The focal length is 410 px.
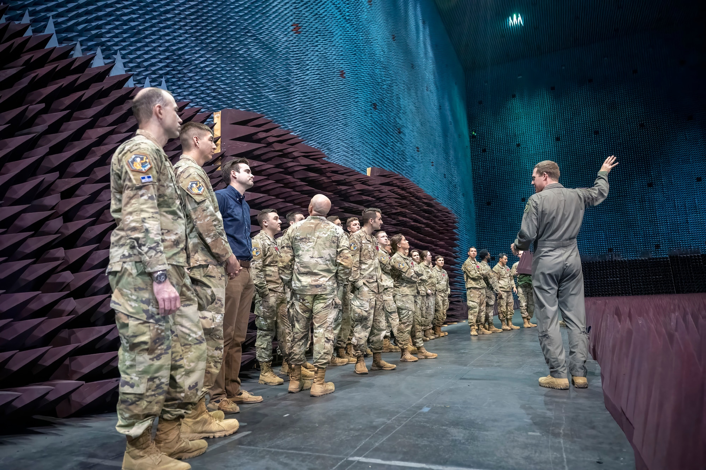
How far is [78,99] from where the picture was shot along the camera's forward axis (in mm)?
2789

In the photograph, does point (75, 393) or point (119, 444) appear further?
point (75, 393)

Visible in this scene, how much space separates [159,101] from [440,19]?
13697 mm

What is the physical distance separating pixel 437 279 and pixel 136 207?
555cm

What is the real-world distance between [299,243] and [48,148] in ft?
5.40

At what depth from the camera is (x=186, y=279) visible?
5.49 ft

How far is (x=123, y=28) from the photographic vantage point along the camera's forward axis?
381cm

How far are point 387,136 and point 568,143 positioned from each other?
7.86 metres

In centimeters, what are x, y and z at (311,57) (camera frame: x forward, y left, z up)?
(644, 65, 276)

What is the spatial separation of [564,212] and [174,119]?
2.34 meters

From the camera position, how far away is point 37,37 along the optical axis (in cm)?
273

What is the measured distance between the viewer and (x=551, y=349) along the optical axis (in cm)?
262

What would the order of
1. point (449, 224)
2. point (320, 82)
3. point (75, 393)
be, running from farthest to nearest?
point (449, 224)
point (320, 82)
point (75, 393)

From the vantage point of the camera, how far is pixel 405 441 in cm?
168

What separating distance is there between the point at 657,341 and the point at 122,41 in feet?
14.8

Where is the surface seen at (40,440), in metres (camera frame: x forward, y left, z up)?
(1.92, 1.45, -0.95)

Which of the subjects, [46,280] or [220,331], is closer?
[220,331]

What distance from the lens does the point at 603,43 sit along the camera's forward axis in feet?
44.1

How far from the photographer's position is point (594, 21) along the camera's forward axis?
12812 millimetres

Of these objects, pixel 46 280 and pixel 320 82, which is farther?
pixel 320 82

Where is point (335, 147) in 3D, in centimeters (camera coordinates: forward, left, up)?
(689, 30, 146)

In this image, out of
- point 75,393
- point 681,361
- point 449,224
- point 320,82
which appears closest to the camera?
point 681,361

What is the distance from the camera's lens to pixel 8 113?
2.38 meters
